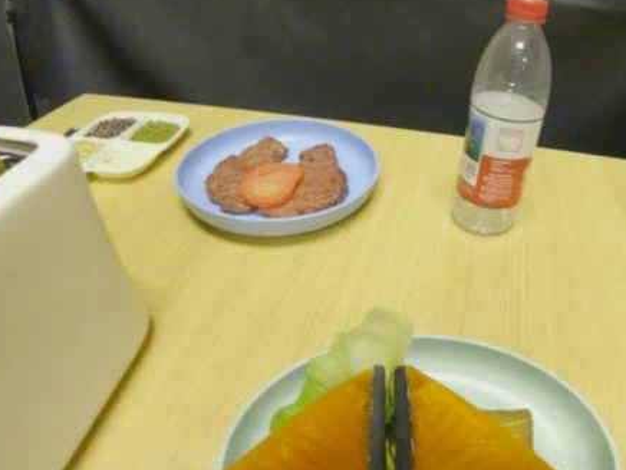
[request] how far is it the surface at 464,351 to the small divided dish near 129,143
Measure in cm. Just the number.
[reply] 45.7
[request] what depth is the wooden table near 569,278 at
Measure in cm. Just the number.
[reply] 33.5
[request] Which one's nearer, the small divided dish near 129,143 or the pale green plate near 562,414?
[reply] pale green plate
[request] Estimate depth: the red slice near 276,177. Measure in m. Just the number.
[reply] 0.427
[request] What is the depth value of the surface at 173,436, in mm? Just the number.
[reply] 244
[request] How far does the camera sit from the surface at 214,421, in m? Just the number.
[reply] 0.254
